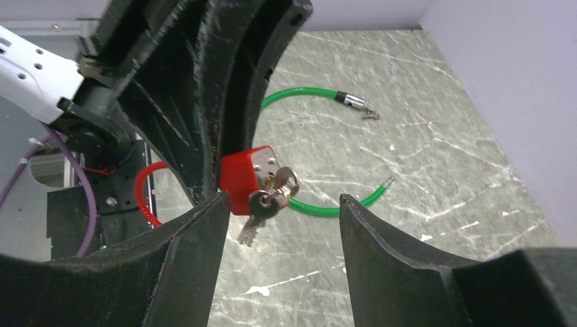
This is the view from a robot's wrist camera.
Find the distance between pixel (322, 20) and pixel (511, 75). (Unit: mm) It comes to 425 mm.
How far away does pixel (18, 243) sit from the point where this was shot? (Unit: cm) 37.3 cm, roughly.
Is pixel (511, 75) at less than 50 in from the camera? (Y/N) Y.
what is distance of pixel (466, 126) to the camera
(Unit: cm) The camera is 65.4 cm from pixel (466, 126).
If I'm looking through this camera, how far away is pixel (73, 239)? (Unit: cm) About 38.8 cm from the camera.
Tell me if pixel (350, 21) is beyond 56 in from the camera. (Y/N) N.
